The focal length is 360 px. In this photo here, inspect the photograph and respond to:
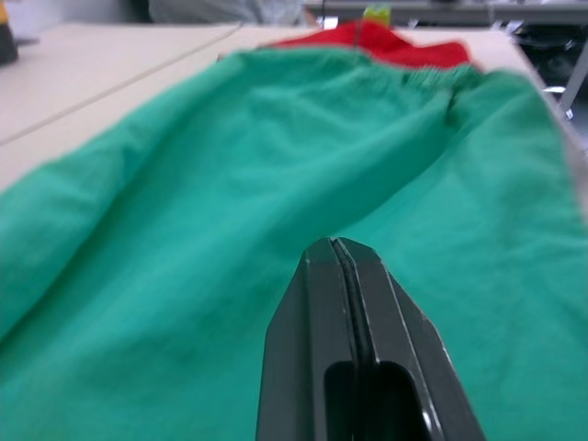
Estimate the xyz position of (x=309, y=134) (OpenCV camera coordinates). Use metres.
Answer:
(0.010, -0.050, 0.212)

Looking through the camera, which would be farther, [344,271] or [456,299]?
[456,299]

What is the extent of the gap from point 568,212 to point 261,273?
12.6 centimetres

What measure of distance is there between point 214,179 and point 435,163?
110mm

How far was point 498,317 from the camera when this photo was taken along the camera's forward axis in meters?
0.11

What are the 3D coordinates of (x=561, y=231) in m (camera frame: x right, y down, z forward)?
(0.101, 0.004, 0.135)

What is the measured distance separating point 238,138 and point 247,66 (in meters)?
0.07

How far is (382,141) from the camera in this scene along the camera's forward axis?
0.17 metres

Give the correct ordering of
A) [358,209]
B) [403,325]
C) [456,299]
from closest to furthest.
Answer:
[403,325] → [456,299] → [358,209]

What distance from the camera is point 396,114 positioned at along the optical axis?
0.22m

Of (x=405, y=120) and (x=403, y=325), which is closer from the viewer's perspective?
(x=403, y=325)

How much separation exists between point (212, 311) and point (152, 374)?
21 millimetres

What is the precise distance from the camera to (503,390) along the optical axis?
92 mm

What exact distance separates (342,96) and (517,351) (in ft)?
0.62

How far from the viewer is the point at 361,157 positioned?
16.5 cm

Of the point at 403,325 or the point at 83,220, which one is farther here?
the point at 83,220

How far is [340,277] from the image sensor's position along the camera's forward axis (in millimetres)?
70

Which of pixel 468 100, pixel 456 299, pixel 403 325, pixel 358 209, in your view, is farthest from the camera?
pixel 468 100

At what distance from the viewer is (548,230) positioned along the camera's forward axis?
13.7 centimetres

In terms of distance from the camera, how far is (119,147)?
161 millimetres

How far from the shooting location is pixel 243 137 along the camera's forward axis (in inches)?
8.39

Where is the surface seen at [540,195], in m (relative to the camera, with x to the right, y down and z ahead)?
(0.107, -0.011, 0.154)

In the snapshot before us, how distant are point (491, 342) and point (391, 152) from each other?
3.78 inches
